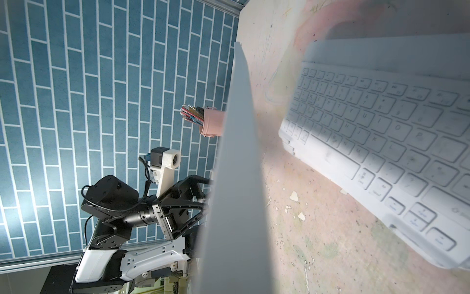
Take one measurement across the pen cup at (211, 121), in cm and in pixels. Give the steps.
Actual span ≈ 9.4 cm
Endpoints: (210, 136), (213, 108)
Apparent span = √((213 − 210)² + (136 − 108)²) = 28 px
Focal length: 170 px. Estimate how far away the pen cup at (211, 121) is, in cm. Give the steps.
Depth = focal length × actual span / apparent span = 170 × 9.4 / 28 = 57.1 cm
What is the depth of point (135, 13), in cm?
55.3
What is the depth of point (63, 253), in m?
0.666
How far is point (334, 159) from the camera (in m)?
0.213
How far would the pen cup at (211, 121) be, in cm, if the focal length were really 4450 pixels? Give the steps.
Depth = focal length × actual span / apparent span = 4450 × 9.4 / 28 = 1493.9 cm
